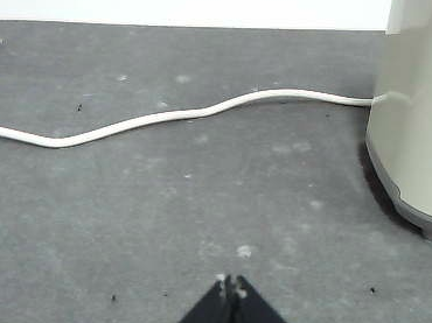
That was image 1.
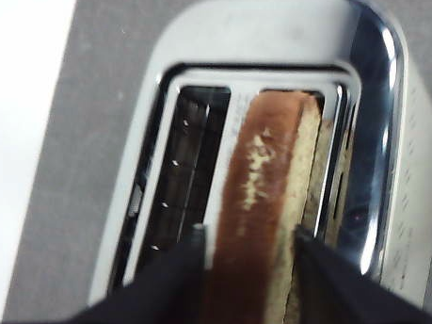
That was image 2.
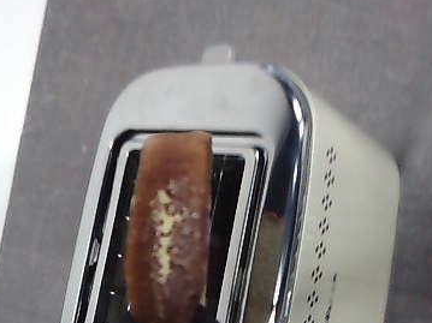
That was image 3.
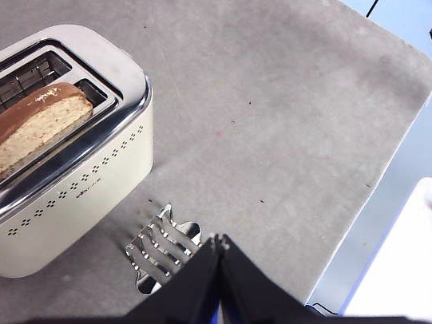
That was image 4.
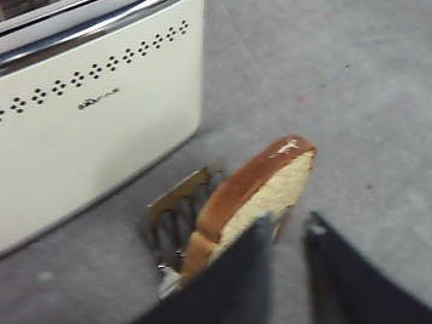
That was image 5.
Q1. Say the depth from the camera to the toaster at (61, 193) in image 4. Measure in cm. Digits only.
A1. 35.5

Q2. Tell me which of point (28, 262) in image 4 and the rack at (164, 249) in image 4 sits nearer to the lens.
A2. point (28, 262) in image 4

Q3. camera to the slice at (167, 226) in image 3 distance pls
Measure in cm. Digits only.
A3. 11.5

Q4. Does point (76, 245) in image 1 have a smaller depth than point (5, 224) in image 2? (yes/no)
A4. yes

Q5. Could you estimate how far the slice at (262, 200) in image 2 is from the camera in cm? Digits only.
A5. 11.6

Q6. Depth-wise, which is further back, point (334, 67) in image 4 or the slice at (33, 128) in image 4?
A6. point (334, 67) in image 4

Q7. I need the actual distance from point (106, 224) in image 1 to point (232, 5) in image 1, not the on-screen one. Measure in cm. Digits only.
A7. 47.3

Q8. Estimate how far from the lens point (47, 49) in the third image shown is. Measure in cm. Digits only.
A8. 73.6

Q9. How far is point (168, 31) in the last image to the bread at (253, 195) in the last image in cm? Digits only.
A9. 15.4

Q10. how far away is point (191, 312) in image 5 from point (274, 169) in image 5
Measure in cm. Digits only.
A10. 24.2

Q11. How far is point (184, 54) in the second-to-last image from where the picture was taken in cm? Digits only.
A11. 67.8

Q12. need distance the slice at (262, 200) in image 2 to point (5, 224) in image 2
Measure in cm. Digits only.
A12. 54.3

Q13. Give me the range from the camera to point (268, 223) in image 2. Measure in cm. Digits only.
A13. 11.4

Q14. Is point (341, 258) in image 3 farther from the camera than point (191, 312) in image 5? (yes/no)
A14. yes

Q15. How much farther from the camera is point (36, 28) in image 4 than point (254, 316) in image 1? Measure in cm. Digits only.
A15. 54.3

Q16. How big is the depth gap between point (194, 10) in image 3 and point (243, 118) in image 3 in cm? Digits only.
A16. 29.2

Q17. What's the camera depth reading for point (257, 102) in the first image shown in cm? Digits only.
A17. 52.3

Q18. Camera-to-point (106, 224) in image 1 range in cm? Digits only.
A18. 34.7

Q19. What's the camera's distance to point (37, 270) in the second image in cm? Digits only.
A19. 58.1

